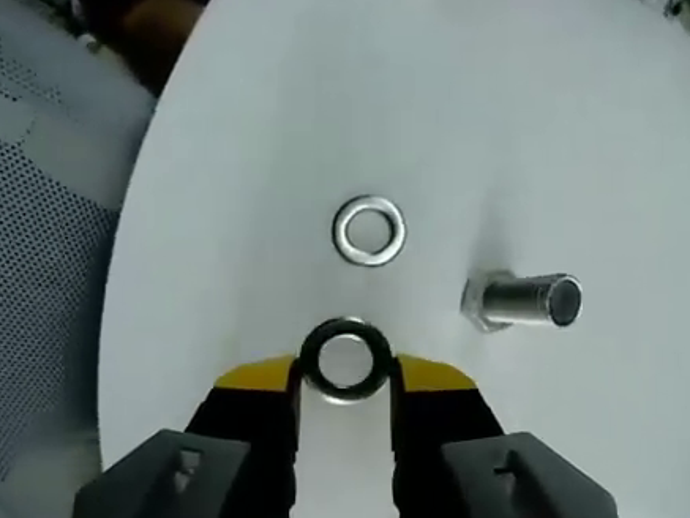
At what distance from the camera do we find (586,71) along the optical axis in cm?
17.5

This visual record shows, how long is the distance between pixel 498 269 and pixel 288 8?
217 mm

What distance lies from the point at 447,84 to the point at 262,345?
0.595 ft

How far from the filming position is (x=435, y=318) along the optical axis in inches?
6.43

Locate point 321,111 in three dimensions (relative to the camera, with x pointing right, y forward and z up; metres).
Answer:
(-0.013, 0.173, 0.082)

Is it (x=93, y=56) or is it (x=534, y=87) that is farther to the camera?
(x=534, y=87)

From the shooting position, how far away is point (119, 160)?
0.17m

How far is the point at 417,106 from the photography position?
0.566ft

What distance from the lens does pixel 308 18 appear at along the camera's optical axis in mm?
180

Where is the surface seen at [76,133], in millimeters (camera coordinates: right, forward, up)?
(-160, 139, 68)

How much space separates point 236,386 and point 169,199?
0.13 m

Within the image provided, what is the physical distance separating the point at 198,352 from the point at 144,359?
1.50 inches

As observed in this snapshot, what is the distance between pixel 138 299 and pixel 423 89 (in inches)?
8.22

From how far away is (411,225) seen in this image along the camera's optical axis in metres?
0.17

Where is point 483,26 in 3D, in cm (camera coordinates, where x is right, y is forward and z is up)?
(10.2, 17.8, 16.0)

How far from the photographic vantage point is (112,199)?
7.04 inches

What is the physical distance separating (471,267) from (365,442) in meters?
0.11

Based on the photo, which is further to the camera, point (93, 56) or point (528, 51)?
point (528, 51)

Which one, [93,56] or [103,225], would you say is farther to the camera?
[103,225]

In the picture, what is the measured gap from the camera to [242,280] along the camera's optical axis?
0.546 feet

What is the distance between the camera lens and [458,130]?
17.1 centimetres
